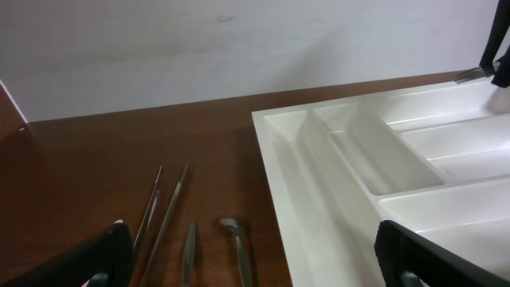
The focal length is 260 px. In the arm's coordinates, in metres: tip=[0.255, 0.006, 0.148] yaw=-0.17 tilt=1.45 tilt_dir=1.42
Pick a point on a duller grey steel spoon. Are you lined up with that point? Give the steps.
Duller grey steel spoon: pixel (231, 223)
Going straight down, the gripper lands: below the picture
Error right in the picture: about -0.045 m
Error up in the picture: about 0.140 m
Picture right, in the arm's axes = (cos(yaw), sin(yaw)) = (cos(-0.17), sin(-0.17)) = (0.986, -0.169)
Picture up, in the arm's axes = (-sin(yaw), cos(yaw)) = (0.169, 0.986)
Move = error right * picture right + error up * picture up = -0.045 * (0.986, -0.169) + 0.140 * (0.169, 0.986) = (-0.021, 0.146) m
Target = tip + move = (0.255, 0.006) + (-0.021, 0.146) = (0.234, 0.152) m
Distance to move = sqrt((-0.021)^2 + 0.146^2) = 0.148 m
Lined up (within 0.02 m)? 0.148 >= 0.02, so no
